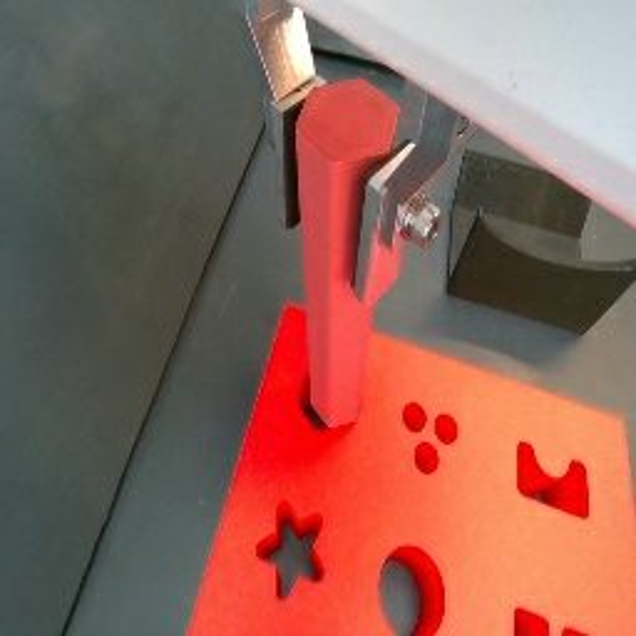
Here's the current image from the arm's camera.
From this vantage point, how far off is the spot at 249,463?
The depth is 0.230 meters.
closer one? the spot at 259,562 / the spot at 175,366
Pretty sure it's the spot at 259,562.
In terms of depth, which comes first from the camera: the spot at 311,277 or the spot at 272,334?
The spot at 311,277 is nearer.
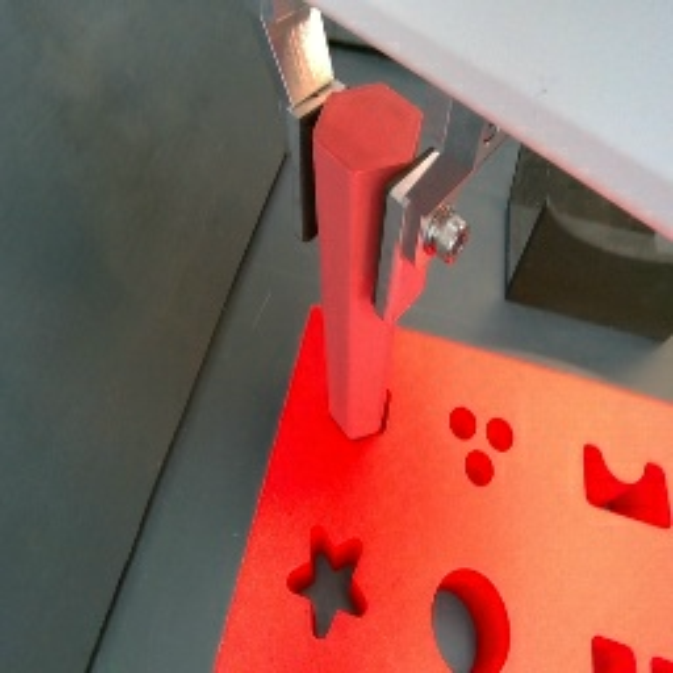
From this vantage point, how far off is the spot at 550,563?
The depth is 0.195 meters.
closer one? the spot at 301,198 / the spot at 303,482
Pretty sure it's the spot at 301,198.
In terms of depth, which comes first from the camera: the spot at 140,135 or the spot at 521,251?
The spot at 140,135 is nearer.
